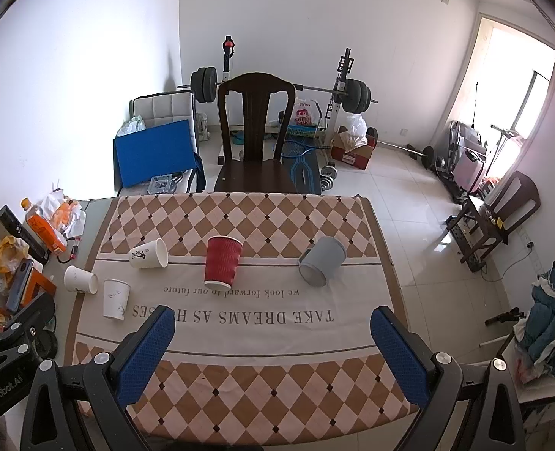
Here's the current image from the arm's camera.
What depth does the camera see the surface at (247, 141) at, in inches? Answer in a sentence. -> From the viewpoint of this photo, the surface at (247, 141) is 51.2 inches away.
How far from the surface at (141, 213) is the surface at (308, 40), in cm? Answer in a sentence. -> A straight line from the surface at (308, 40) to the surface at (141, 213) would be 205.3 centimeters long.
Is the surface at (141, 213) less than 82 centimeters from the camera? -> Yep
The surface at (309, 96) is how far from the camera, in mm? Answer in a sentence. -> In camera coordinates, the surface at (309, 96) has a depth of 2085 millimeters.
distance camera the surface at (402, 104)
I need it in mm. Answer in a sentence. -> In camera coordinates, the surface at (402, 104) has a depth of 2119 millimeters.
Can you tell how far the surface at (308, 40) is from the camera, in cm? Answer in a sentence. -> Relative to the camera, the surface at (308, 40) sits at a depth of 163.1 centimeters.
